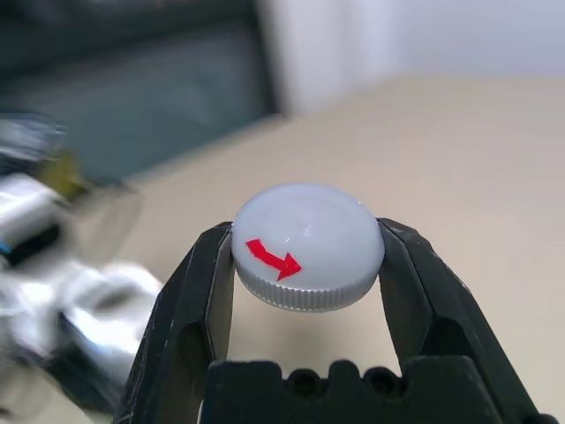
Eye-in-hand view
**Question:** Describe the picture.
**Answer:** A black gripper holds a round, pale grey cap with a red arrow on it above a beige surface, with blurry white and dark items to the left.

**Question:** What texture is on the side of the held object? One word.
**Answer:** Ridged

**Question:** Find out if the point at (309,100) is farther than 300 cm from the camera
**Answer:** nope

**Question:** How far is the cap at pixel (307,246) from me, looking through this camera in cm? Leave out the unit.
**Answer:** 11.6

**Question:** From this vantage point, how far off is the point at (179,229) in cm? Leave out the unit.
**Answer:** 59.8

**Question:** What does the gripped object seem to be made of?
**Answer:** It seems to be made of plastic.

